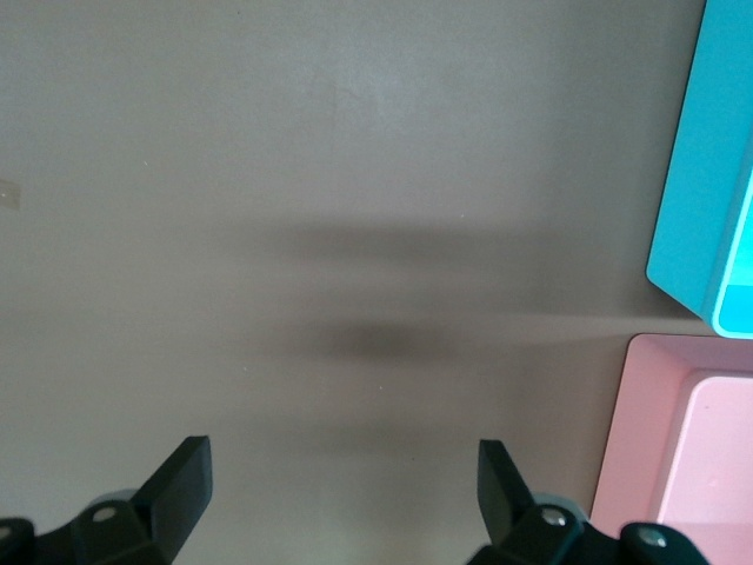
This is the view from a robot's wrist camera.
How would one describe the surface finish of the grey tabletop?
The tabletop is smooth and slightly glossy, with soft, blurred shadows and a few tiny specks.
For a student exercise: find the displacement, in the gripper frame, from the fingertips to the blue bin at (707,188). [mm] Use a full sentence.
The end effector reaches the blue bin at (707,188) with its fingertips after moving 239 mm to the right, 108 mm up and 158 mm forward.
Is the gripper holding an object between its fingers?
No, it is not.
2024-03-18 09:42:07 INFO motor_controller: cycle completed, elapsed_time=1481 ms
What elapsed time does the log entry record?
1481 ms
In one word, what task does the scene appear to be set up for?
Sorting
